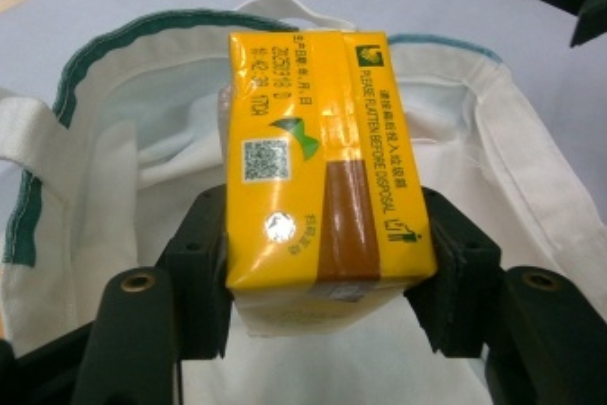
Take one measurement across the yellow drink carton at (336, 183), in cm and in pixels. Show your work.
Real size ≈ 3.9 cm
Edges: (227, 183), (418, 183)
Size in the image = 418 - 227 = 191 px
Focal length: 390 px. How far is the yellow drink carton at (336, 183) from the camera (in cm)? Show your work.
Depth = focal length * real size / size in the image = 390 * 3.9 / 191 = 8.0 cm
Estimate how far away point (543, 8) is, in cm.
37.6
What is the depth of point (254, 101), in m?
0.081
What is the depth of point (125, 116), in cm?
21.3
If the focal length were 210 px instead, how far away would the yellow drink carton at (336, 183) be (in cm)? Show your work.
Depth = focal length * real size / size in the image = 210 * 3.9 / 191 = 4.3 cm
